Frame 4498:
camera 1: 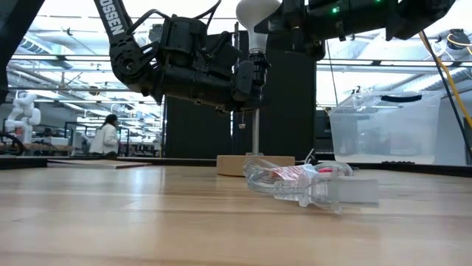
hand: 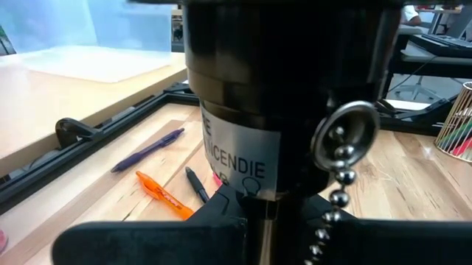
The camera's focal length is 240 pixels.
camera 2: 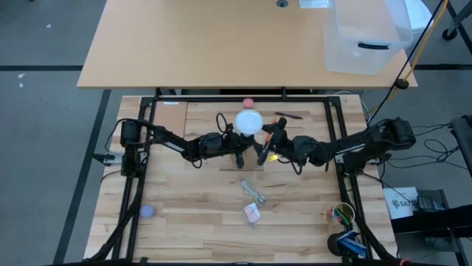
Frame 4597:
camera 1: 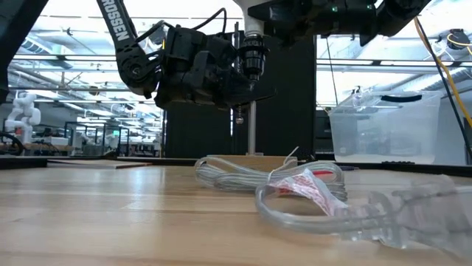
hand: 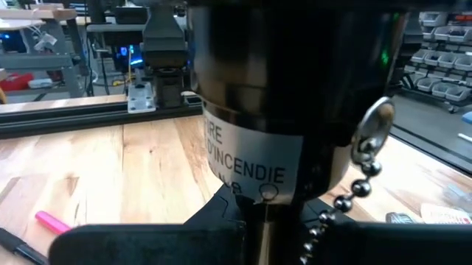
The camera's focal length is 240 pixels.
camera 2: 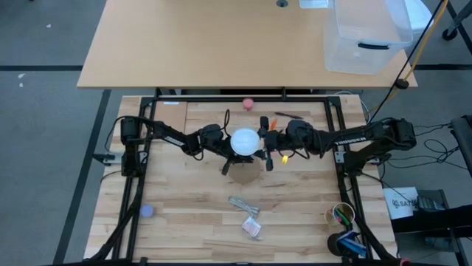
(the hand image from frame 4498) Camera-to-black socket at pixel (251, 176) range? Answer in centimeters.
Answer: about 6.3 cm
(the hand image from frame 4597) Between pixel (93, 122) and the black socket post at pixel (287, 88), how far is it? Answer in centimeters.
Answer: about 39.6 cm
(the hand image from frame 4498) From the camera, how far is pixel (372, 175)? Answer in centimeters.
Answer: about 28.5 cm
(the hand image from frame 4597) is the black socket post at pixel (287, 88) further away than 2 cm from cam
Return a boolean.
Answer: true
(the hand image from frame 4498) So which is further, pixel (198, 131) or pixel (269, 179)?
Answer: pixel (198, 131)
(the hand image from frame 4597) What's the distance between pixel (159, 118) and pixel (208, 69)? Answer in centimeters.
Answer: about 36.4 cm
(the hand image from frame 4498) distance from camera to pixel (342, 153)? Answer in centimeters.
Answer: about 5.8 cm
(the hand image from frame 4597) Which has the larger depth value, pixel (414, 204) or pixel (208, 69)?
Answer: pixel (414, 204)
